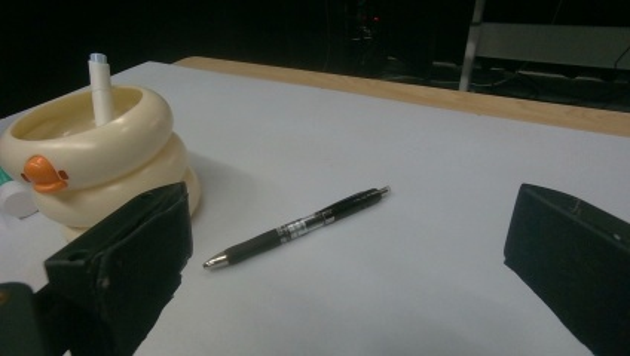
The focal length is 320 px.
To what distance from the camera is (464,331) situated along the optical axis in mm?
173

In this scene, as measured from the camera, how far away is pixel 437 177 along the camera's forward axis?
275mm

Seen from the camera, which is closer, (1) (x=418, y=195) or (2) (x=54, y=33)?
(1) (x=418, y=195)

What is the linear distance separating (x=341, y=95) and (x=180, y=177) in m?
0.250

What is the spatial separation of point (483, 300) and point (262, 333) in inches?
5.07

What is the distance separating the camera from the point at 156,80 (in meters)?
0.537

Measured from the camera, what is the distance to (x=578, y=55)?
128.8 cm

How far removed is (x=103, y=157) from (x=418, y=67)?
189.1 centimetres

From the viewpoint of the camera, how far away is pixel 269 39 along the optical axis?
1.515m

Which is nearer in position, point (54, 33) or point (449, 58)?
point (54, 33)

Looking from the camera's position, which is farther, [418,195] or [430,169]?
[430,169]

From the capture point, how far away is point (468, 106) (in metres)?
0.407

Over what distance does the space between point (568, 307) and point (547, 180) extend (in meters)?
0.231

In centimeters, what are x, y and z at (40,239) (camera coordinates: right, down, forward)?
(-22.3, 5.0, 26.1)

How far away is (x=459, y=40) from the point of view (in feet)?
5.449

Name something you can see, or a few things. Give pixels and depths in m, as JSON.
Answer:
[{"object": "table", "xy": [462, 184], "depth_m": 0.264}, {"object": "pen", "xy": [297, 226], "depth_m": 0.234}]

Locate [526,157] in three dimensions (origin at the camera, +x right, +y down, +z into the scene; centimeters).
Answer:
(18.7, -1.8, 28.3)

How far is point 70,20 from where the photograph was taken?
1.934 ft
